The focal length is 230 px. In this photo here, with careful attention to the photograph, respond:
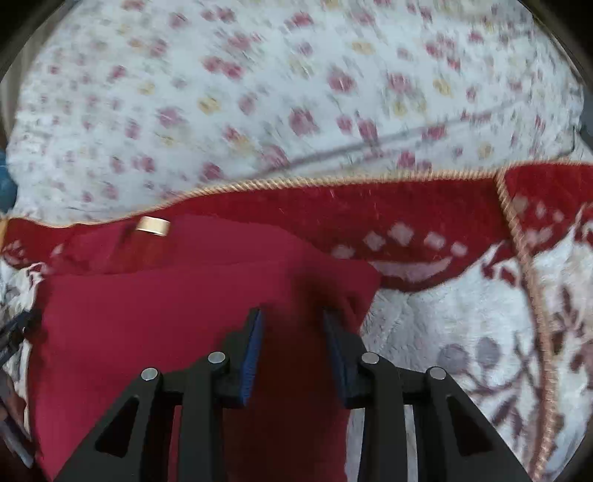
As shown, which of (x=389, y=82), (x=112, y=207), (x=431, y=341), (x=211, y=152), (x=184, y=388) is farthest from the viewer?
(x=112, y=207)

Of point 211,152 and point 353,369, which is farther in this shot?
point 211,152

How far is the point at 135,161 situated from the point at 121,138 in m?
0.047

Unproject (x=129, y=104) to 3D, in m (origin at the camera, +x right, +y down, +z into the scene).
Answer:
(-0.218, -0.201, 0.193)

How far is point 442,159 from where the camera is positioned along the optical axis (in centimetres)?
20.4

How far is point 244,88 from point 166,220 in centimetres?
16.6

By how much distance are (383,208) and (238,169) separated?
160mm

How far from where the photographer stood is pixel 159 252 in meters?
0.204

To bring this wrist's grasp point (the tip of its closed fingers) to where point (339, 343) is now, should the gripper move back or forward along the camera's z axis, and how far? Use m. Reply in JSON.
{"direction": "back", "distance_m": 0.043}

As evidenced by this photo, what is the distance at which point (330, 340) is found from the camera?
0.297ft

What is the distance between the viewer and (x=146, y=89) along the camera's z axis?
0.608ft

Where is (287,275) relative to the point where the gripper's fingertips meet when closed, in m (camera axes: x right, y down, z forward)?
(-0.004, -0.024, 0.011)

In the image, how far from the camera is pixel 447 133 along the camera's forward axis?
18.5 cm

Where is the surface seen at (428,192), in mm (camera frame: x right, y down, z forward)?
(147, -67, 208)

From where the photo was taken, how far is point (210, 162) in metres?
0.234

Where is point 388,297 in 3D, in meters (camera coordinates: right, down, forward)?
(0.067, 0.030, 0.148)

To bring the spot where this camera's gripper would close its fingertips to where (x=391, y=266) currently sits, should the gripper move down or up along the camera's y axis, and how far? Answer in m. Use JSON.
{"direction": "up", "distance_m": 0.028}

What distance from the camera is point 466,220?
184 mm

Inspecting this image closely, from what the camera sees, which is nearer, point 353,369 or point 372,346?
point 353,369

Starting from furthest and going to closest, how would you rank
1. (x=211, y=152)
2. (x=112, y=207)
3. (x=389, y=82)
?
(x=112, y=207) → (x=211, y=152) → (x=389, y=82)

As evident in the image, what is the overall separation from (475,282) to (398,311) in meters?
0.081

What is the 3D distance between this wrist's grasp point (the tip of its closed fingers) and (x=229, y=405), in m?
0.073

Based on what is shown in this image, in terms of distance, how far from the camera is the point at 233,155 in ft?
0.746

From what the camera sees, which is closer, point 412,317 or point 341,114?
point 412,317

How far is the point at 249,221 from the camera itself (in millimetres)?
229

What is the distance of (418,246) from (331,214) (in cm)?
8.6

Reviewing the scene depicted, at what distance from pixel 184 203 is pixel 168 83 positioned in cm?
15.9
